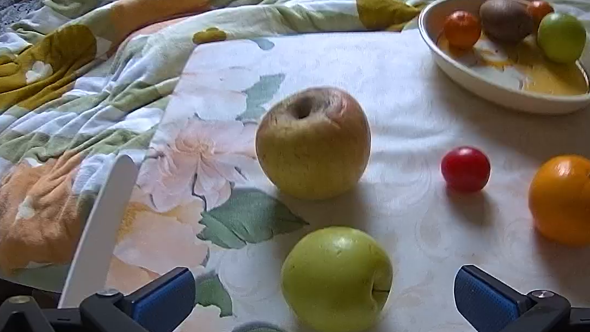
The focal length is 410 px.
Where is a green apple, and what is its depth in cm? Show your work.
Position in the image: (337, 275)
Edge pixels: (287, 256), (385, 301)
Size in the image = sqrt((385 - 287)**2 + (301 - 256)**2) = 108 px
Actual size ~ 5.1 cm
Depth = focal length * actual size / size in the image = 410 * 5.1 / 108 = 19.4 cm
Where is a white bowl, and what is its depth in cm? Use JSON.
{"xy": [503, 91], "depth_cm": 28.0}
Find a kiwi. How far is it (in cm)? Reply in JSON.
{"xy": [506, 20], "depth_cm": 35.1}
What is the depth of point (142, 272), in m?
0.228
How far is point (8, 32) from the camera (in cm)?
74.6
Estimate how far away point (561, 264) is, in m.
0.216
